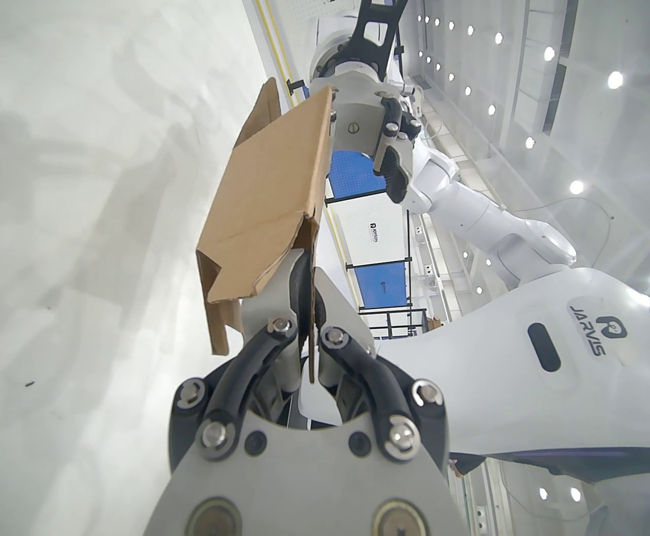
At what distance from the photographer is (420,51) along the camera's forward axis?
213.87 inches

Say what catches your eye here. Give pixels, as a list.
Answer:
- carton (264,202)

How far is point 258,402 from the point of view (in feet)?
0.24

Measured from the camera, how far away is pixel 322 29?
24.3cm

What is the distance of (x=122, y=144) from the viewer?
0.626ft

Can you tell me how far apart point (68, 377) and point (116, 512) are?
10.3 cm

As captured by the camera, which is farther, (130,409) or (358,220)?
(358,220)

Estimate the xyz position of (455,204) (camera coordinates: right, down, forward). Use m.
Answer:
(0.267, -0.125, 0.441)

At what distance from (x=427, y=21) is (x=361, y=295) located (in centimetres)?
636.2

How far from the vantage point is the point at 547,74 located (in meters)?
3.16

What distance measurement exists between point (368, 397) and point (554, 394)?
0.38 metres

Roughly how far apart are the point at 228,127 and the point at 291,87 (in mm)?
2777

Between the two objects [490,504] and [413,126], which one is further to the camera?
[490,504]

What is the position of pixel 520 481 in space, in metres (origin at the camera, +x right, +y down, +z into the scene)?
(3.870, 3.856, 4.007)

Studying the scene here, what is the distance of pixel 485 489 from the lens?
426.8cm

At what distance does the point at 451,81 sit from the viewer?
5361 millimetres

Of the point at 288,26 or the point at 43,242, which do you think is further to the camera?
the point at 288,26

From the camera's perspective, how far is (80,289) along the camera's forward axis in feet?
0.51
